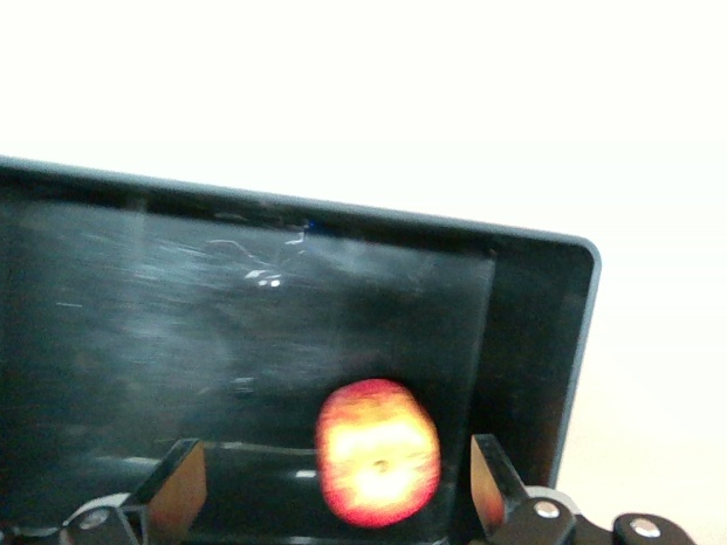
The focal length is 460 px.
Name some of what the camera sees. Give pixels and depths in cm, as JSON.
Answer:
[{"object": "apple", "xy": [379, 454], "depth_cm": 23.4}, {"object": "black box", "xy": [542, 364], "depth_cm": 22.7}]

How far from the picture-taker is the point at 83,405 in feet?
0.916

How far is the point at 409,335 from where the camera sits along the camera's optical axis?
294mm

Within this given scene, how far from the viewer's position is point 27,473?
281mm

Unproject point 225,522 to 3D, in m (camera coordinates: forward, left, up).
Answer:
(0.298, 0.091, -0.166)

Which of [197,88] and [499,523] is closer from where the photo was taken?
[499,523]

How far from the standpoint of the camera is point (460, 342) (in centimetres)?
29.8

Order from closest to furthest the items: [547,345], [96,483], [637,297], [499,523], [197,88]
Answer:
[499,523]
[547,345]
[197,88]
[96,483]
[637,297]

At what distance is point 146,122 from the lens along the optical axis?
26.1 cm

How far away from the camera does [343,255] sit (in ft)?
0.928

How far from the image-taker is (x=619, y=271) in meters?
0.305

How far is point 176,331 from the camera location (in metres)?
0.278

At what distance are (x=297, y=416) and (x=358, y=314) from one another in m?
0.078

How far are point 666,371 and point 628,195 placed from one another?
13.1 cm

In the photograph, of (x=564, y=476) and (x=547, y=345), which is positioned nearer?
(x=547, y=345)

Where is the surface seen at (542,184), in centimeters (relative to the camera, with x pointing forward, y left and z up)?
(29.1, -11.6, 5.7)

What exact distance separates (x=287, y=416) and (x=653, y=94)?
317mm

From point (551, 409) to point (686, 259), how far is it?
181 mm
